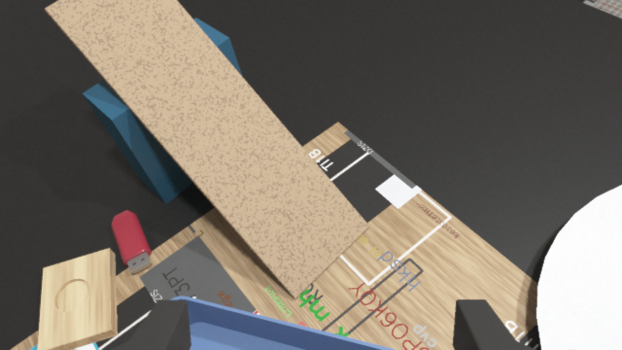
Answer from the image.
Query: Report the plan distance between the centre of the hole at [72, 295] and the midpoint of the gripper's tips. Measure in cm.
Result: 20.3
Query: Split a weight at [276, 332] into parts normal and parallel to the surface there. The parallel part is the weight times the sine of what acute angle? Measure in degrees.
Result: 90
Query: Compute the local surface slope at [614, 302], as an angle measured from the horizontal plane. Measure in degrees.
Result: 21
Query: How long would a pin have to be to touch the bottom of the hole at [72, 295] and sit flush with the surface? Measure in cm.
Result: 0.3
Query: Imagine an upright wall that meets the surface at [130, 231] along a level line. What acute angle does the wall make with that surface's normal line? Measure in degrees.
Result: 1
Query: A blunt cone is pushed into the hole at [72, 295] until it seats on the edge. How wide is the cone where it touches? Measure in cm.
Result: 2.3
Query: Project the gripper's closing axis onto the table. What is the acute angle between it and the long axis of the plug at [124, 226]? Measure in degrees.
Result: 61
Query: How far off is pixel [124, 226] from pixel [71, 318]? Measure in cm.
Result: 6.9
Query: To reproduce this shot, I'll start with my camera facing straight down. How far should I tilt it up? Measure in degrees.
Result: 38
